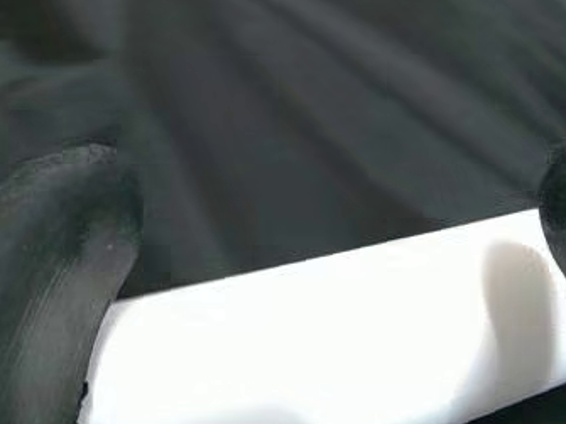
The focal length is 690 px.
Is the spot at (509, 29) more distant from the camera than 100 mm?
Yep
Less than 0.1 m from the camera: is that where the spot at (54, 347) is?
Yep
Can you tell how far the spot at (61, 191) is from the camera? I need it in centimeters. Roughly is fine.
8 cm
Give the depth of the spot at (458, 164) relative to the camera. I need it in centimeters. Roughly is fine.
17 cm
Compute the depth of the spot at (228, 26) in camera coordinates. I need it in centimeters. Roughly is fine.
20 cm
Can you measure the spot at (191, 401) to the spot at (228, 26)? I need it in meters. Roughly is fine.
0.13 m
